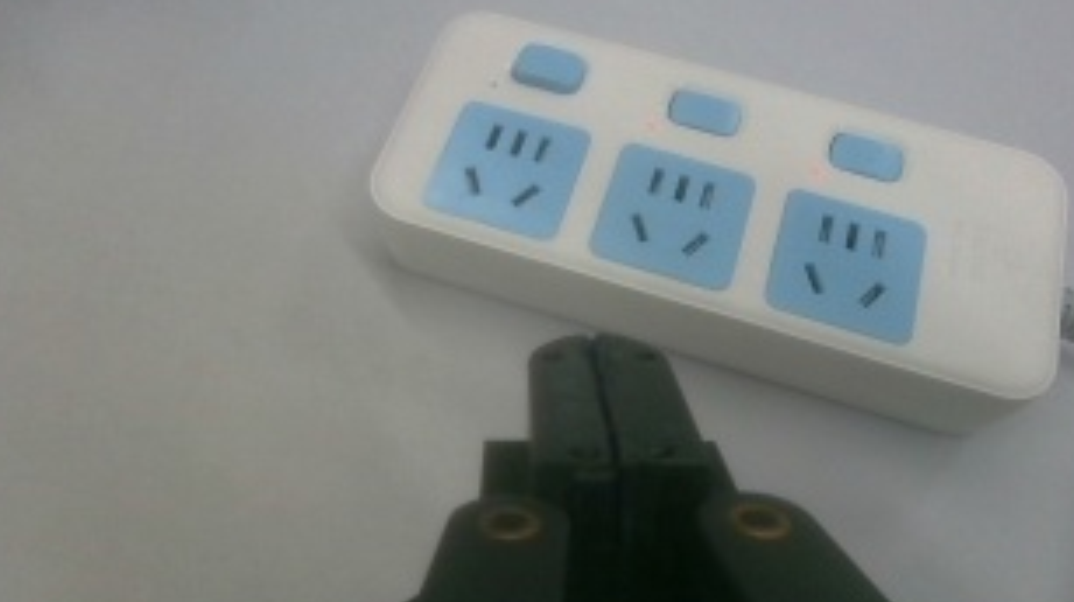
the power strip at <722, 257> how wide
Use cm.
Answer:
7.3
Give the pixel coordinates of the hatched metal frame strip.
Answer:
Not visible.
